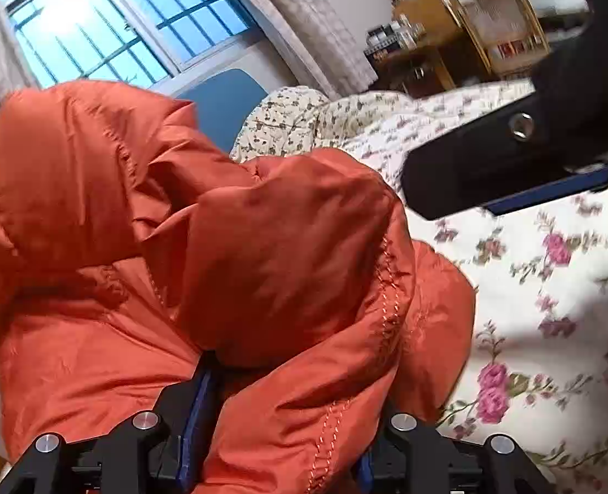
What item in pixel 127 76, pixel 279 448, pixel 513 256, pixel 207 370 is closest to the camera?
pixel 279 448

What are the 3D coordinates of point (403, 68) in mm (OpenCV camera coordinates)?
(508, -900, 1483)

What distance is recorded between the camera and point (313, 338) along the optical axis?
8.9 centimetres

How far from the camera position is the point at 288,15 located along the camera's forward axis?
125.2cm

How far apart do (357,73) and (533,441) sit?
1553 mm

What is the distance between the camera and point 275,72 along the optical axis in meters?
1.474

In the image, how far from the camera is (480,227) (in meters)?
0.235

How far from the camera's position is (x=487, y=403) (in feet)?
0.435

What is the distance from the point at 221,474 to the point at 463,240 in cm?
22.8

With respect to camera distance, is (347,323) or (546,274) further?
(546,274)

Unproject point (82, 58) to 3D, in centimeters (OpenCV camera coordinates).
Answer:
(-104.9, -96.4, 121.0)

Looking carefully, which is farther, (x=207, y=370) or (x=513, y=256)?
(x=513, y=256)

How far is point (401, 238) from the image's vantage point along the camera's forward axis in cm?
9.3

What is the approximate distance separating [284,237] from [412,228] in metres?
0.227

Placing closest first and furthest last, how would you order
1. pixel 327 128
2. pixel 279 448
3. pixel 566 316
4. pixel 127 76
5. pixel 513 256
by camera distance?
pixel 279 448 → pixel 566 316 → pixel 513 256 → pixel 327 128 → pixel 127 76

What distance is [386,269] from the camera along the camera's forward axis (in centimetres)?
9.0

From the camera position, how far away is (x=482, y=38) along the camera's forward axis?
52.47 inches

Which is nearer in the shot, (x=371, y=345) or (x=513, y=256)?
(x=371, y=345)

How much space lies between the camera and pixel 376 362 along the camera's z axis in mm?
81

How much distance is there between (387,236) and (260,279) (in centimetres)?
3.7

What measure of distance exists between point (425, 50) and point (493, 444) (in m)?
1.695

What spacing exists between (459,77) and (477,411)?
73.11 inches

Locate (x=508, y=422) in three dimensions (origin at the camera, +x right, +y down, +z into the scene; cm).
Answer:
(9.5, 7.6, 11.7)
